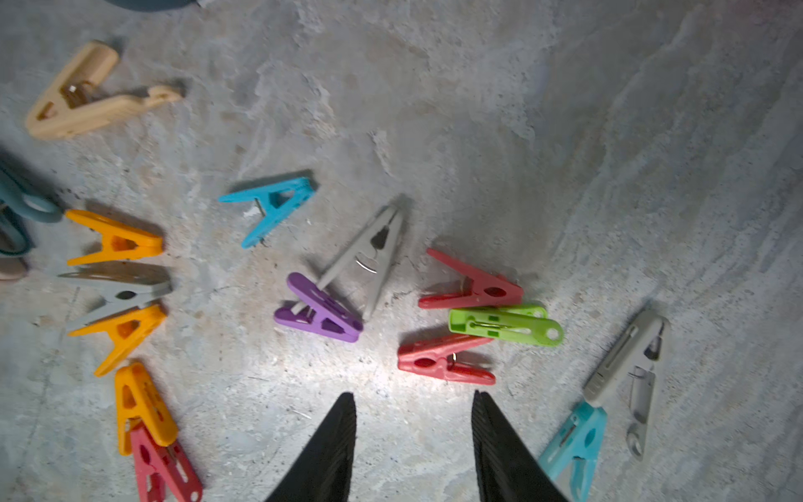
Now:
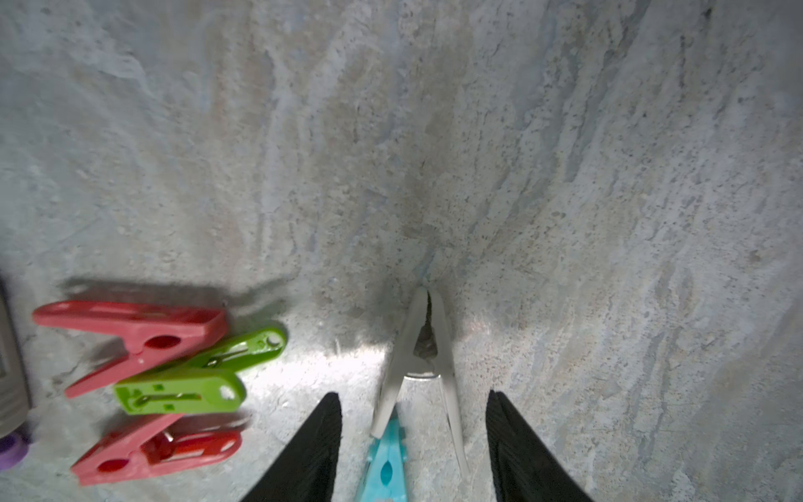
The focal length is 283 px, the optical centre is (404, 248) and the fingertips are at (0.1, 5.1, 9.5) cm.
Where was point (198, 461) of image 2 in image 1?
[472, 380]
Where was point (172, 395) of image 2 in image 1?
[501, 326]
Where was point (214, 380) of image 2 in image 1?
[545, 323]
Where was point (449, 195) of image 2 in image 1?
[681, 257]
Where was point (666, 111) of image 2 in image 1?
out of view
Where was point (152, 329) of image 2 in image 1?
[493, 281]
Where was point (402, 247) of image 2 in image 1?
[640, 280]
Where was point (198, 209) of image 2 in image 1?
[528, 219]
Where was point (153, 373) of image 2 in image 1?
[481, 309]
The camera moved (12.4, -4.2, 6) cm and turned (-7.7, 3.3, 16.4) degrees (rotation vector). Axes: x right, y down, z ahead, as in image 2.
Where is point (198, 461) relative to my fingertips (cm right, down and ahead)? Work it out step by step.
In image 1: (472, 380)
Lens distortion: small
With the camera's turn undone = (472, 380) rotated by (7.7, -3.3, -16.4) degrees = (480, 315)
Parallax in x = 480 − 198 = 282 px
Pixels from centre = 480 − 404 = 76 px
Depth = (focal length × move right − pixels from centre × move ahead) / parallax = (283 × 12.4 − 76 × 6) / 282 = (3509.2 − 456) / 282 = 3053.2 / 282 = 10.8 cm
Right of the camera ≈ -8.0 cm
Down from the camera ≈ 7.6 cm
From the fingertips = (right, down, depth) − fingertips = (-8.0, 7.6, 10.8) − (0.1, 5.1, 9.5) = (-8.1, 2.5, 1.3) cm
Between the fingers? no
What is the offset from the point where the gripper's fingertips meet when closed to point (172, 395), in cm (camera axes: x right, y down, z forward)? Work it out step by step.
In image 1: (501, 326)
Lens distortion: small
With the camera's turn undone = (501, 326) rotated by (7.7, -3.3, -16.4) degrees = (493, 259)
Parallax in x = 493 − 172 = 321 px
Pixels from centre = 493 − 404 = 89 px
Depth = (focal length × move right − pixels from centre × move ahead) / parallax = (283 × 12.4 − 89 × 6) / 321 = (3509.2 − 534) / 321 = 2975.2 / 321 = 9.3 cm
Right of the camera ≈ -7.7 cm
Down from the camera ≈ 4.5 cm
From the fingertips = (right, down, depth) − fingertips = (-7.7, 4.5, 9.3) − (0.1, 5.1, 9.5) = (-7.8, -0.6, -0.2) cm
Between the fingers? no
